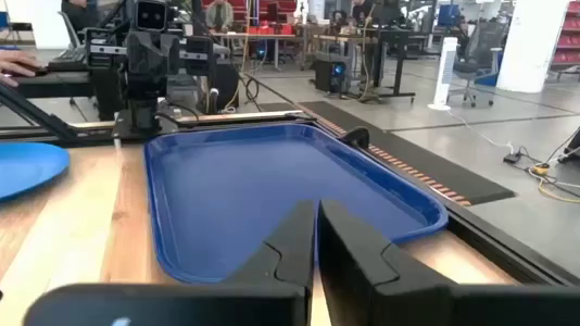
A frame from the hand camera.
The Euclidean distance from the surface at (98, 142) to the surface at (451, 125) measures 4.115m.
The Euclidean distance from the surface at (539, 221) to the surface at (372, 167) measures 2.243m.
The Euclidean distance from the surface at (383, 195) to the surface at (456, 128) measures 3.936m.
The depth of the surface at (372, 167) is 0.578m.
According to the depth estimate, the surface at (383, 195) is 0.531m from the camera.
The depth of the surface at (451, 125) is 4.112m.
